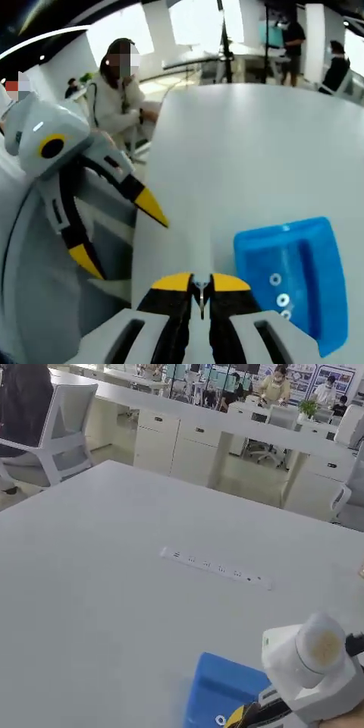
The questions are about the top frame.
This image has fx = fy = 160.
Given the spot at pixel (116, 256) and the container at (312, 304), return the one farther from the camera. the spot at pixel (116, 256)
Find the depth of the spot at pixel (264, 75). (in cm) 137.4 cm
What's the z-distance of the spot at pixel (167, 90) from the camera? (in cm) 264.6 cm
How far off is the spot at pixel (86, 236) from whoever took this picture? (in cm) 15.0 cm
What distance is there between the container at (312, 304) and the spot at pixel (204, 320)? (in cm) 14.5 cm
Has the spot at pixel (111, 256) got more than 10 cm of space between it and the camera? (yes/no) yes
